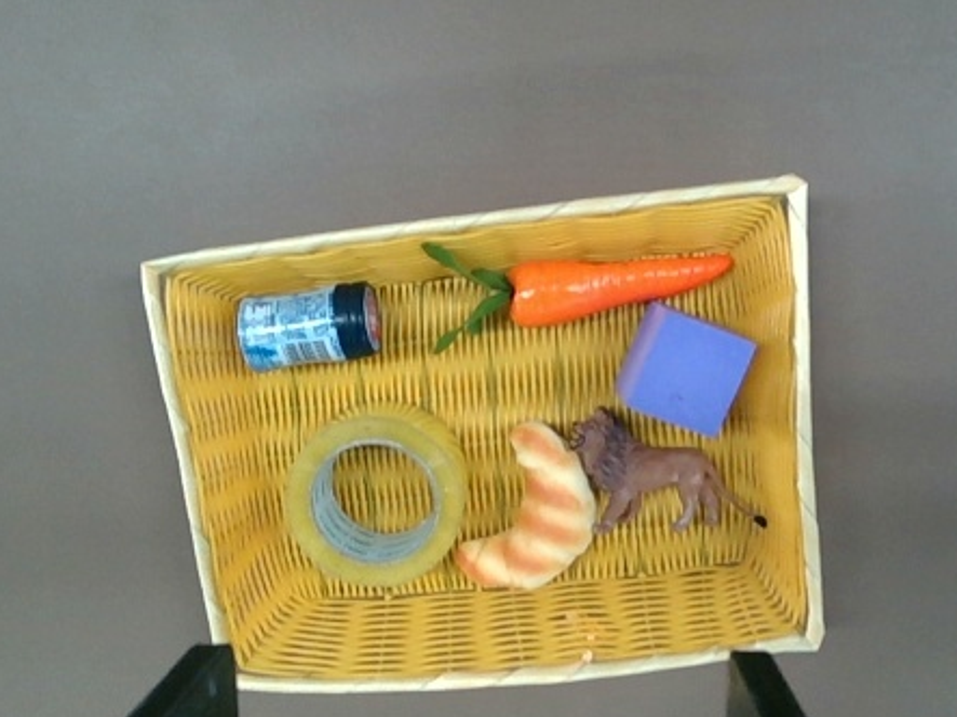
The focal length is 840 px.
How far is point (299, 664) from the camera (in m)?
0.547
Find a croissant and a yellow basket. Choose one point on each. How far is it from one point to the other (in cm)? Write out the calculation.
Croissant: at (551, 525), depth ≈ 53.8 cm
Yellow basket: at (657, 599), depth ≈ 55.8 cm
Gap in the image plane ≈ 8.8 cm
Depth gap = 55.8 - 53.8 = 2.0 cm
Total distance = √(gap in the image plane² + depth gap²) = √(8.8² + 2.0²) = 9.0 cm
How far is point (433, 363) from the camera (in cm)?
55.6
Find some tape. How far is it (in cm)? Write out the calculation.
Location: (346, 551)
Edge pixels: (286, 495), (465, 495)
Size in pixels = 465 - 286 = 179 px
Physical size ≈ 11.1 cm
Distance from the camera = focal length · physical size / size in pixels = 840 · 11.1 / 179 = 52.1 cm
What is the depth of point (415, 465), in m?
0.569
